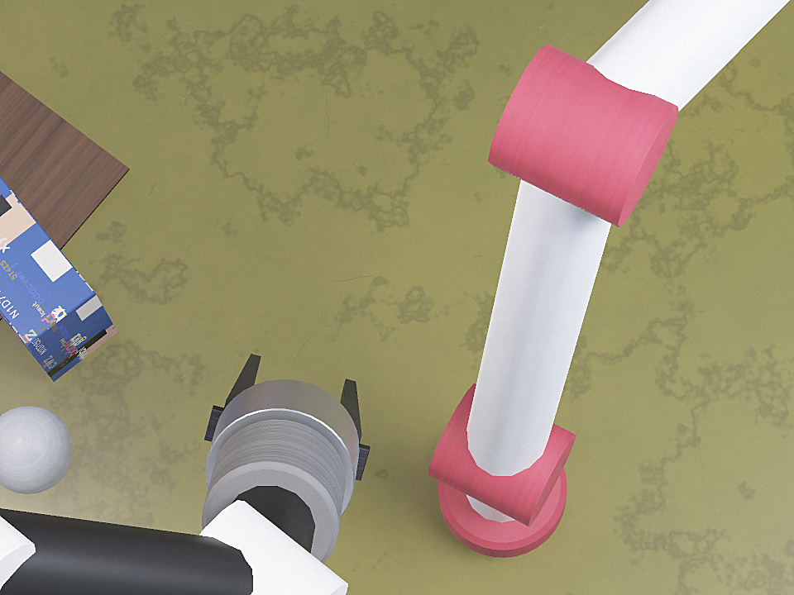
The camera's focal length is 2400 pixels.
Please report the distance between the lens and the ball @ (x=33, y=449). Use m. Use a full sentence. The ball @ (x=33, y=449) is at a depth of 1.52 m.
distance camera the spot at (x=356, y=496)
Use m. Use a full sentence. Relative to the camera, the spot at (x=356, y=496) sits at a depth of 1.56 m.
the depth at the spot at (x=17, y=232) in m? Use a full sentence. From the lens, the spot at (x=17, y=232) is about 1.52 m away.
